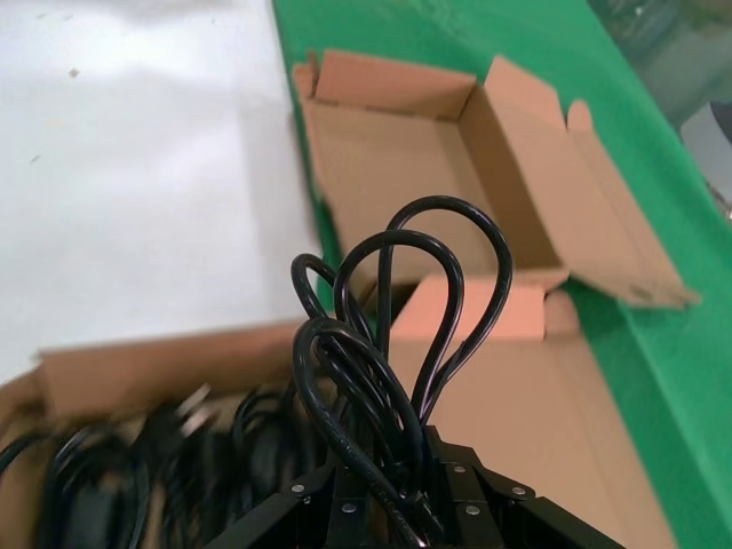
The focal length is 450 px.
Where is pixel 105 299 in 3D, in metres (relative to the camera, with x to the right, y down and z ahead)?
(-0.183, 0.015, 0.311)

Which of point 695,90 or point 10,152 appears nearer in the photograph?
point 10,152

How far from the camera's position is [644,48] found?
2.829 metres

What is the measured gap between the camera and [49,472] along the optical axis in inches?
9.27

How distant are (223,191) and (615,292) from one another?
351 millimetres

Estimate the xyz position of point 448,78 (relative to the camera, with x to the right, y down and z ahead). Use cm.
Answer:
(8.5, -21.0, 47.1)

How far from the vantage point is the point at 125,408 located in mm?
265

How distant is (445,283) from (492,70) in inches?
12.09

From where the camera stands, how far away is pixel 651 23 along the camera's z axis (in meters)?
3.041

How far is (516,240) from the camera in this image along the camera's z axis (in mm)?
437

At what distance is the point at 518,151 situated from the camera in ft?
1.478

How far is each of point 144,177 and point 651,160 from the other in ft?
2.075

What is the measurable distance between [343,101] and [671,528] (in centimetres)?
47.6

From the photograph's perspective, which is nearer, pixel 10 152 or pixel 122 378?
pixel 122 378

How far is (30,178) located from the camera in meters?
0.335

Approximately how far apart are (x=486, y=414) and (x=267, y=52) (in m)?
0.427

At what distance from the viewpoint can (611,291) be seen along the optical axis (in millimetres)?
387

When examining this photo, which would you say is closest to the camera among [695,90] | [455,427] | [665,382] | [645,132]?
[455,427]

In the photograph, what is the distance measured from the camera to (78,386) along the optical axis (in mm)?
244

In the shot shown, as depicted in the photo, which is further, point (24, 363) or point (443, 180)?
point (443, 180)

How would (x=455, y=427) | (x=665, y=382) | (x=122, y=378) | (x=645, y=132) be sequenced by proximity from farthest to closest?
(x=645, y=132), (x=665, y=382), (x=455, y=427), (x=122, y=378)

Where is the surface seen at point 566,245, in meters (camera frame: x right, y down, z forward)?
(0.184, -0.030, 0.414)

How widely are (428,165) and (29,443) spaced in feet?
1.290
